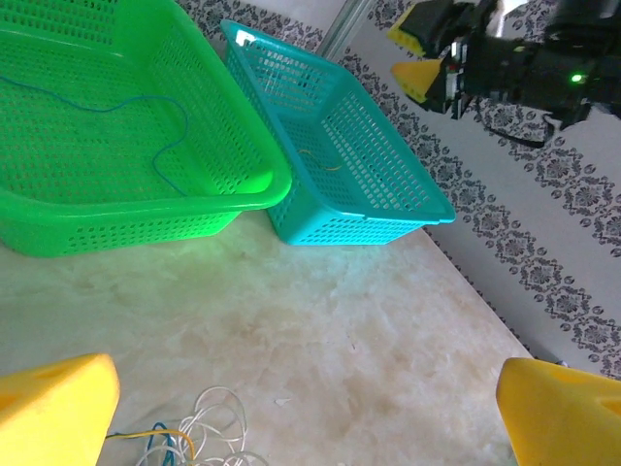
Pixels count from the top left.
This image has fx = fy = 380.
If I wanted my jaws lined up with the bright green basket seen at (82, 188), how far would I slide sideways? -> left 8.1 in
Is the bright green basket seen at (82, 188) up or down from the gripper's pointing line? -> down
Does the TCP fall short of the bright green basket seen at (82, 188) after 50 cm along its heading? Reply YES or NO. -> NO
